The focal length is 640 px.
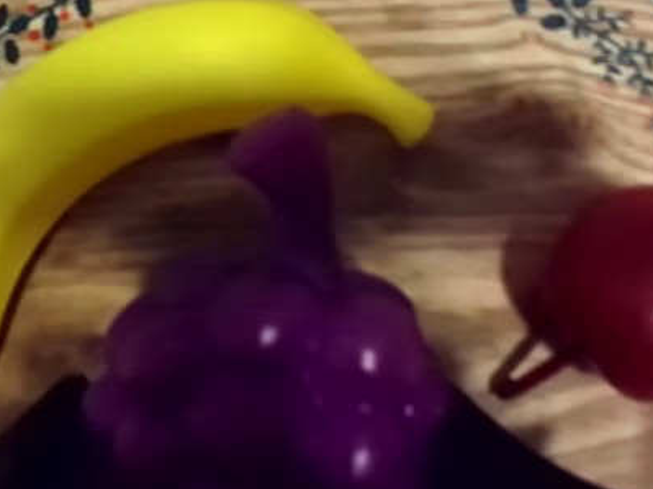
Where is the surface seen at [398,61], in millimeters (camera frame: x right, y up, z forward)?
(18, 46, 155)

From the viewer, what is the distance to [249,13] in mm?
133

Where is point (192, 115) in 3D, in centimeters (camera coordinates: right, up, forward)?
(-2.9, 2.9, 13.7)

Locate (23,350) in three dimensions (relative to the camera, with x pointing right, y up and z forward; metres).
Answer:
(-0.083, -0.029, 0.159)

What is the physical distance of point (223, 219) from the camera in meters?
0.16

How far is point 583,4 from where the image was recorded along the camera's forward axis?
0.492 ft

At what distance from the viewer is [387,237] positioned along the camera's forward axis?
0.515 feet

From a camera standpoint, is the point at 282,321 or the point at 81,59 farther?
the point at 81,59

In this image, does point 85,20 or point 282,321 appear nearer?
point 282,321

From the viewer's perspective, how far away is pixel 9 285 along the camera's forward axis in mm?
143

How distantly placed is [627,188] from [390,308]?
6.3 cm

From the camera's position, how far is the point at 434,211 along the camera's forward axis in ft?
0.51

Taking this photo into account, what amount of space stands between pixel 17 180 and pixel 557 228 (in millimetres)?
130

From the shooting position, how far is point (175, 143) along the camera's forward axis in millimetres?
160

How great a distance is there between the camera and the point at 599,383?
0.507ft

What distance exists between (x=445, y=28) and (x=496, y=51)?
0.01m

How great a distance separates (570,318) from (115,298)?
111mm

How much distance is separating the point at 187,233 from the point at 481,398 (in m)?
0.09

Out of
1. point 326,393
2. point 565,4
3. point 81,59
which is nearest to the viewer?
point 326,393

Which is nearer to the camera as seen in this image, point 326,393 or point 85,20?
point 326,393

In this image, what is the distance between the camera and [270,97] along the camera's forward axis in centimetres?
13.7

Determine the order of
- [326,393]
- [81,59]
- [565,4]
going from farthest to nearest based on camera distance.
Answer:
[565,4]
[81,59]
[326,393]

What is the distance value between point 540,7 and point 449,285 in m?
0.08
